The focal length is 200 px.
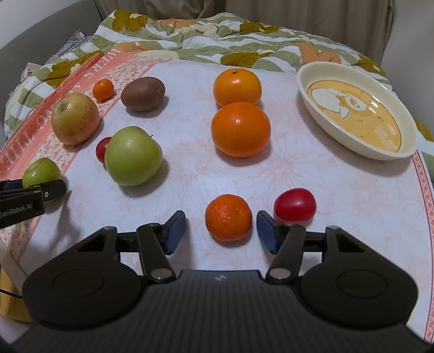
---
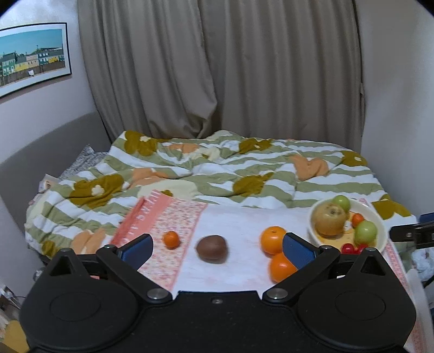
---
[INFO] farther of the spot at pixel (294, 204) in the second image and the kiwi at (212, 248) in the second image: the spot at pixel (294, 204) in the second image
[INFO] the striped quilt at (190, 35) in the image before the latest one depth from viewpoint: 801 mm
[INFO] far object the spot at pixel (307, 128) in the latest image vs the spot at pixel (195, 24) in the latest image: the spot at pixel (307, 128) in the latest image
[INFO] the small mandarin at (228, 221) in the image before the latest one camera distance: 139 mm
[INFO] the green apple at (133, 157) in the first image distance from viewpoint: 157 mm
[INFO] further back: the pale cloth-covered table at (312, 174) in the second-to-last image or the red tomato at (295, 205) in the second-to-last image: the pale cloth-covered table
